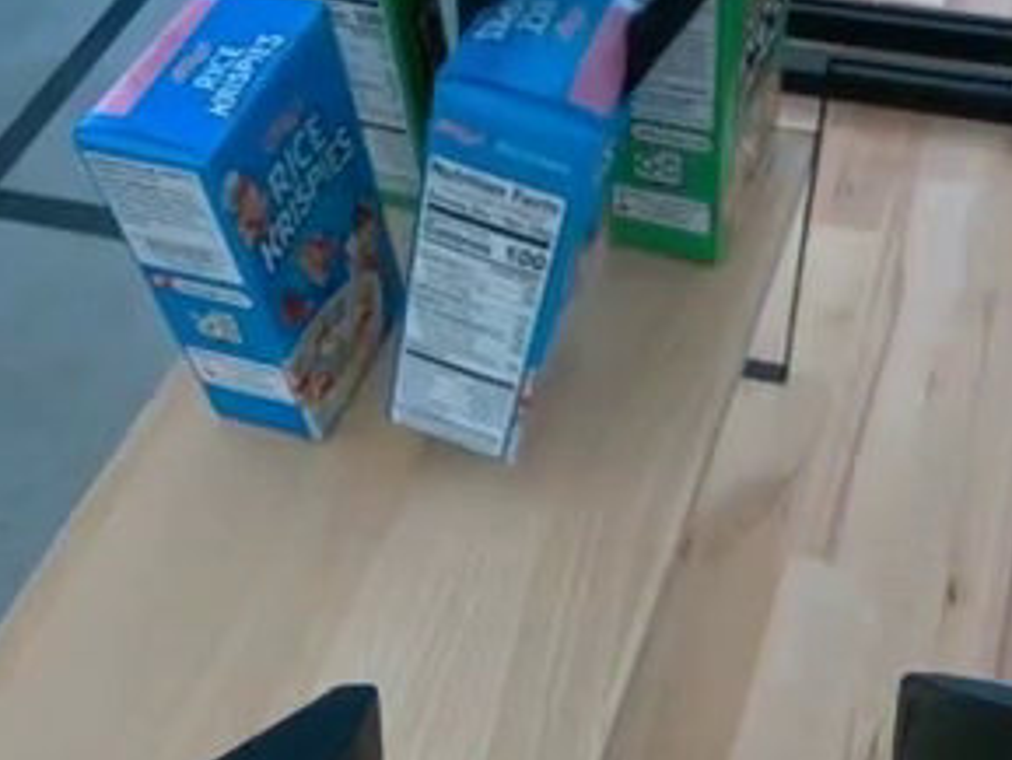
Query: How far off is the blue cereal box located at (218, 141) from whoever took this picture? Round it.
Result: 29 cm.
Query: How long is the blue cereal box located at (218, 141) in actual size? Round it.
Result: 13 cm.
